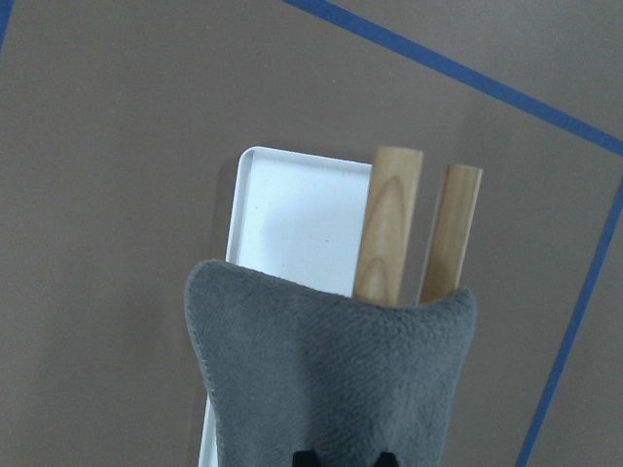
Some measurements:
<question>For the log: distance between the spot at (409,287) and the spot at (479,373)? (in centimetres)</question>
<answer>Around 8.8 centimetres.</answer>
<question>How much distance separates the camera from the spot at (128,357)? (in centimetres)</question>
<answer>Looks like 25.4 centimetres.</answer>
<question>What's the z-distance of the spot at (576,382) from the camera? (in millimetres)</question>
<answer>Approximately 346 millimetres.</answer>
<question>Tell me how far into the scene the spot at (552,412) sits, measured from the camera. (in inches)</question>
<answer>Estimated at 13.5 inches.</answer>
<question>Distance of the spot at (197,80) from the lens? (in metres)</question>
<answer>The depth is 0.241 metres.</answer>
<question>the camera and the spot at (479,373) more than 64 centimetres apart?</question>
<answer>no</answer>
